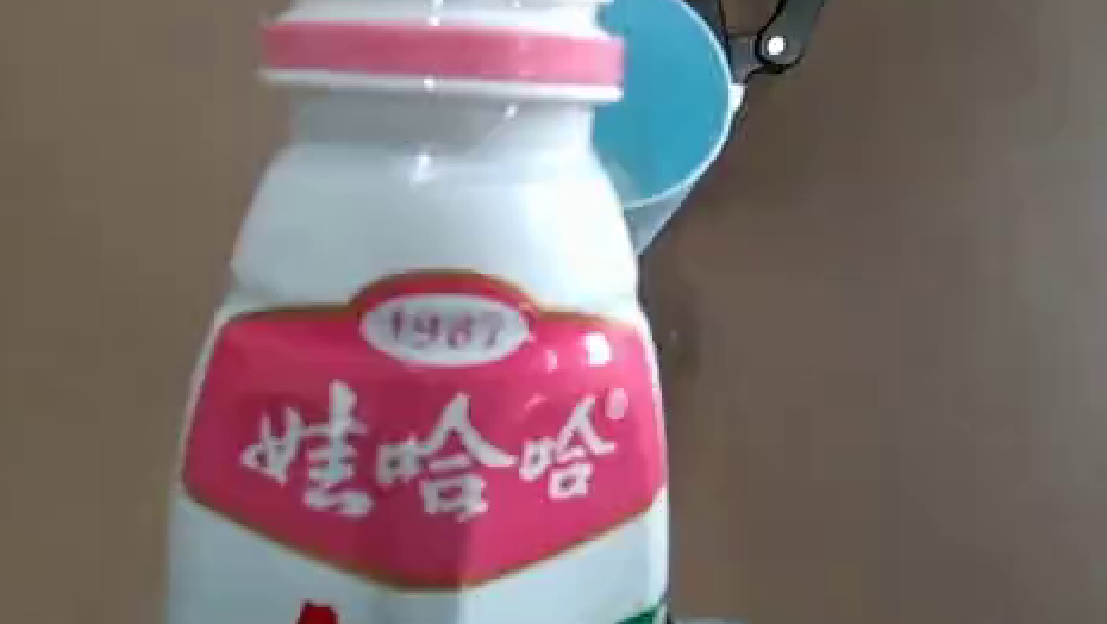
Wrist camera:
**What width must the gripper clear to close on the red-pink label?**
0.029 m

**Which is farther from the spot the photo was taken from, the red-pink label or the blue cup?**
the blue cup

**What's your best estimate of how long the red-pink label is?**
0.047 m

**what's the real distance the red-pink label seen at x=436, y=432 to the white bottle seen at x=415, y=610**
0.016 m

